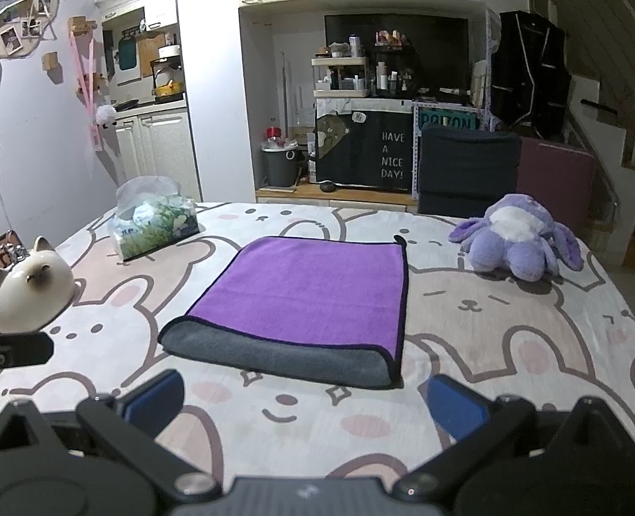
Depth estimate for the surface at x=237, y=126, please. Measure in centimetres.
235.5

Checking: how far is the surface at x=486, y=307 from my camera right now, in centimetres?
51.9

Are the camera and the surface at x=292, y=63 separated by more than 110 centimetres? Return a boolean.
true

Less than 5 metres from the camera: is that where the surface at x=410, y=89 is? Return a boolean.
true

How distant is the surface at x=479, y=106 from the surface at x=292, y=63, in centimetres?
134.6

